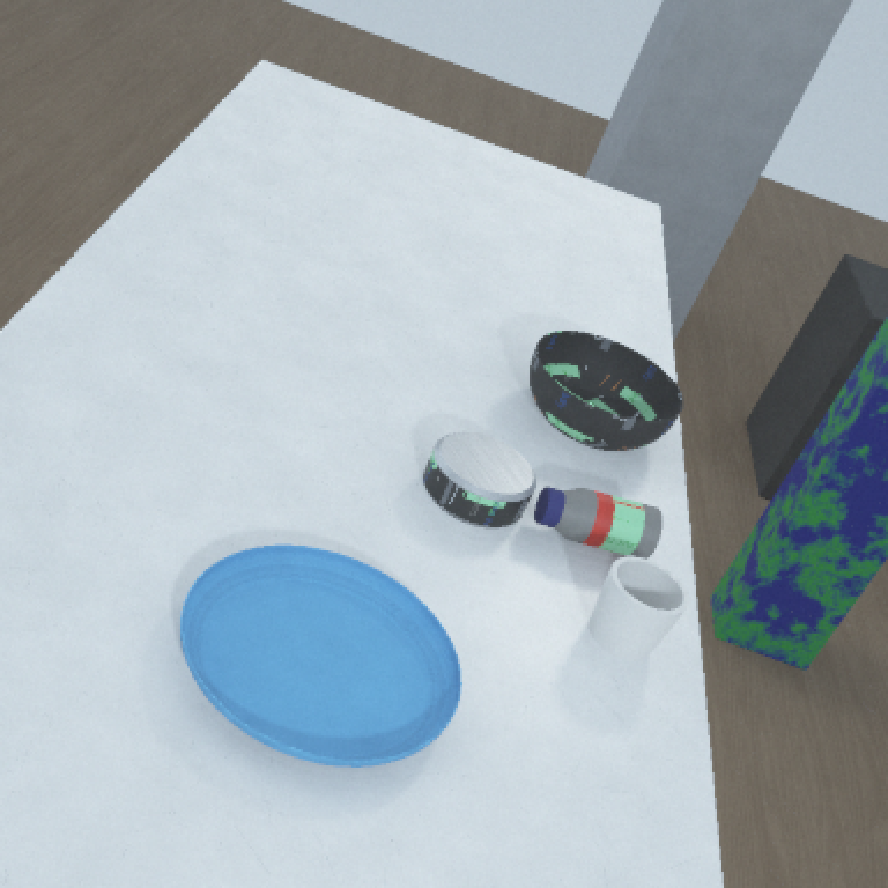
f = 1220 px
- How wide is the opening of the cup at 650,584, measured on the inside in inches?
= 2.0
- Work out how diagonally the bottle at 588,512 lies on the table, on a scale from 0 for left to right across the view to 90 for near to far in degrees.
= 3
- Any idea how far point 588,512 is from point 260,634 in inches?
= 11.8
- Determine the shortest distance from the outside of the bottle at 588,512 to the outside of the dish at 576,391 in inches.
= 3.8
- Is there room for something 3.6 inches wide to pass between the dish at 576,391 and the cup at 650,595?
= yes
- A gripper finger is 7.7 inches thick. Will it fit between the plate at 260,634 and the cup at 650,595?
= no
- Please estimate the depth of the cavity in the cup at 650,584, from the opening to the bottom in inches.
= 1.9
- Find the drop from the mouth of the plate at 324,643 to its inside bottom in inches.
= 0.6
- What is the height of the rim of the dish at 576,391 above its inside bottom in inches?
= 1.9
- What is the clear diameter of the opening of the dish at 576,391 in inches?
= 5.5
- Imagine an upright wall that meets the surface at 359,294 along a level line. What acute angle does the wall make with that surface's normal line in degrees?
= 0
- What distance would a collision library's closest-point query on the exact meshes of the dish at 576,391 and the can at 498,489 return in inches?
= 3.9
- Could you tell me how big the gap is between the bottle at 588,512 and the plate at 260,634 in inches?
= 6.5
